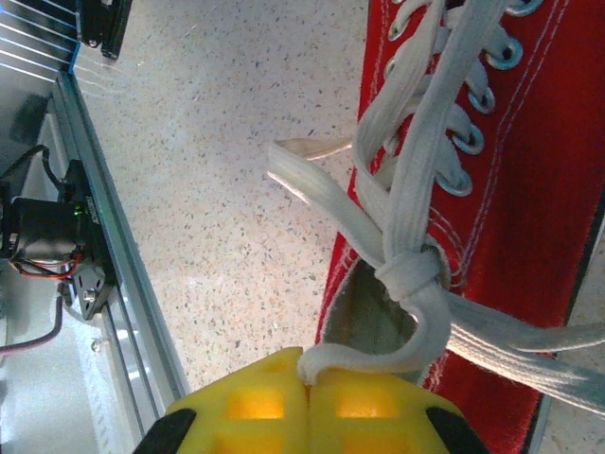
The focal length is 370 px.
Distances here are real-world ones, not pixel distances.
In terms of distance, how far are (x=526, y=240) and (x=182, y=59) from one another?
29.4 centimetres

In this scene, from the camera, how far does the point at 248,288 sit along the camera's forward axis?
0.223 meters

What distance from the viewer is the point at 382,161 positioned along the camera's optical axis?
9.8 centimetres

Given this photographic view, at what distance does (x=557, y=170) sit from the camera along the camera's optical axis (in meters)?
0.113

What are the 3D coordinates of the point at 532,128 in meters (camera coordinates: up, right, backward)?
(0.031, 0.071, -0.114)

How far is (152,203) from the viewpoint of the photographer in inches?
12.52

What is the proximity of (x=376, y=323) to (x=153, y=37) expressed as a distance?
0.359m

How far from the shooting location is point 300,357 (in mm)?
81

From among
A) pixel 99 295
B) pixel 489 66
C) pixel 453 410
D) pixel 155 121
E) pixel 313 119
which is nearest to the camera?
pixel 453 410

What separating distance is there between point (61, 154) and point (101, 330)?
0.293 metres

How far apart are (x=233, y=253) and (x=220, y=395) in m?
0.172

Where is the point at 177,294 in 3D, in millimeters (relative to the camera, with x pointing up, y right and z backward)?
(-51, -94, -277)

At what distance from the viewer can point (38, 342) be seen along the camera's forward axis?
34.9 cm

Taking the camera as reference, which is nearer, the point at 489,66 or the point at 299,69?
the point at 489,66

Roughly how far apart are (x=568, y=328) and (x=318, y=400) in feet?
0.275

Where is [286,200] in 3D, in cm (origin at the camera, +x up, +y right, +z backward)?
(1.5, -0.9, -20.8)

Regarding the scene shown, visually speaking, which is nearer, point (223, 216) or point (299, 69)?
point (299, 69)

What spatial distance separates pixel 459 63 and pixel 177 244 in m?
0.241

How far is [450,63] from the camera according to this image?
0.091 m

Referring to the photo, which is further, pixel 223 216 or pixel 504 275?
pixel 223 216

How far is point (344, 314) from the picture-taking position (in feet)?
0.332

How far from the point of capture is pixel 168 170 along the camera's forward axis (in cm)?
30.5

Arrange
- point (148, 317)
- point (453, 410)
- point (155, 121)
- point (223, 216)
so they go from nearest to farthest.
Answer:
1. point (453, 410)
2. point (223, 216)
3. point (148, 317)
4. point (155, 121)
